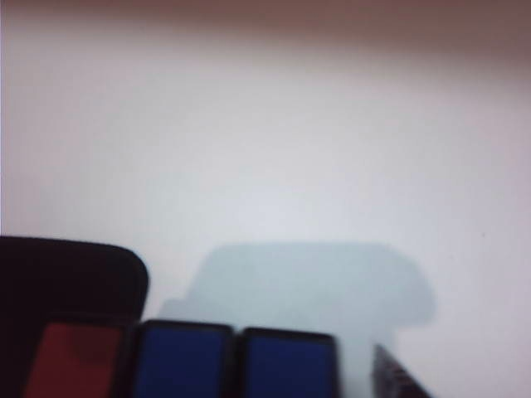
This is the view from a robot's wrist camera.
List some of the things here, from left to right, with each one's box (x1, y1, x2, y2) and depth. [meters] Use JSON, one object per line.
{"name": "black plastic object", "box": [0, 237, 149, 398], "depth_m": 0.137}
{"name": "black plastic object", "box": [127, 320, 234, 398], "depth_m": 0.073}
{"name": "black plastic object", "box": [237, 328, 340, 398], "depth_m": 0.073}

